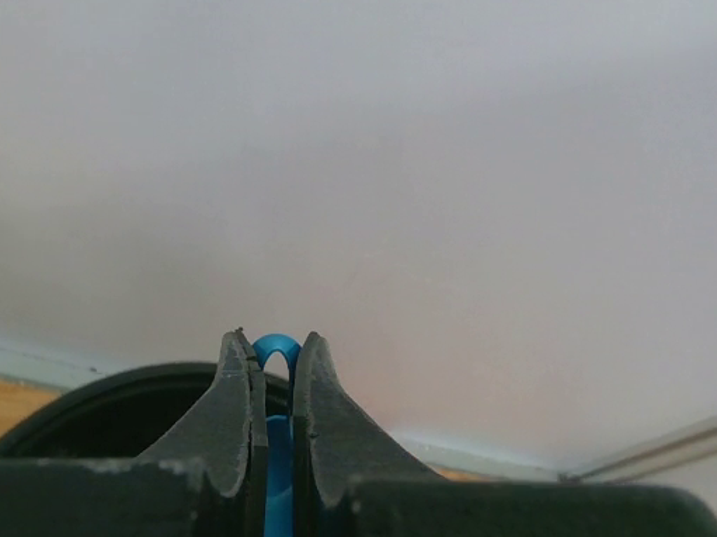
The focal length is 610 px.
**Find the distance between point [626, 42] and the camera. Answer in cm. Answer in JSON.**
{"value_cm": 31}

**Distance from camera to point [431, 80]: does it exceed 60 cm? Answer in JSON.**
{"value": false}

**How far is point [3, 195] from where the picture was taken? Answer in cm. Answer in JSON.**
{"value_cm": 34}

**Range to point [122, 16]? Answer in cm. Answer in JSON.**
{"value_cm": 26}

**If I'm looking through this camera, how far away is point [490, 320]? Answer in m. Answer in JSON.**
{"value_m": 0.50}

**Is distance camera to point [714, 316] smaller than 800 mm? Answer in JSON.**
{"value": true}

